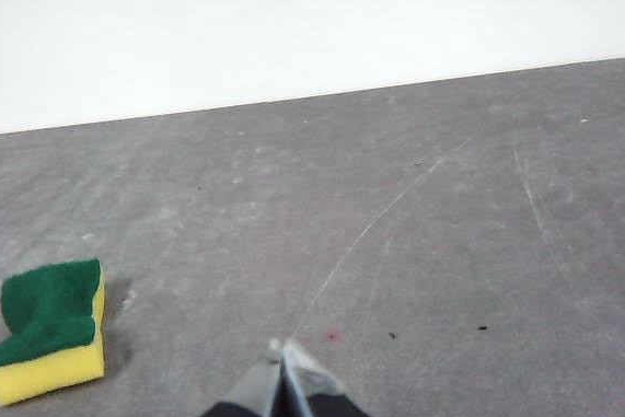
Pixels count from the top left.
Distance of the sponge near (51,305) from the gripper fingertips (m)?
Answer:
0.236 m.
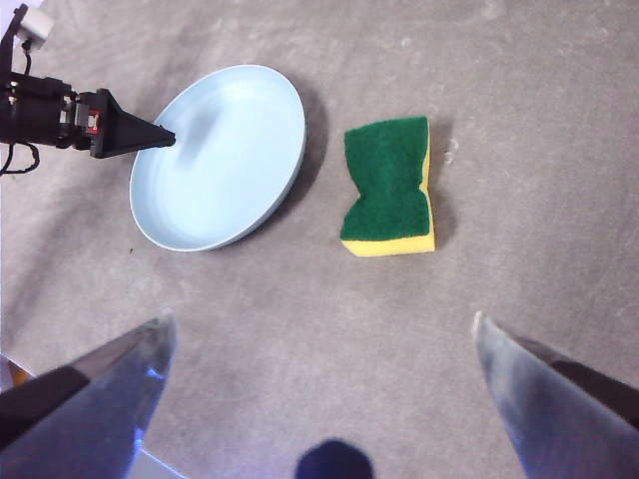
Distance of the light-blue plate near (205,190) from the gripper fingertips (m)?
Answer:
0.341 m.
